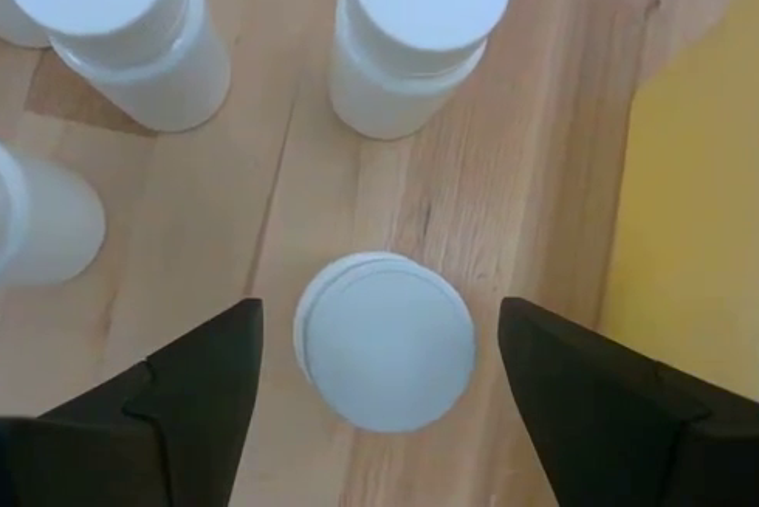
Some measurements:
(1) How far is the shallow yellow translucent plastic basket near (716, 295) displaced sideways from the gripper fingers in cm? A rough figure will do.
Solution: 9 cm to the right
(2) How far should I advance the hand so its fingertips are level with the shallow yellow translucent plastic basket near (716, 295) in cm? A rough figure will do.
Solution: 2 cm
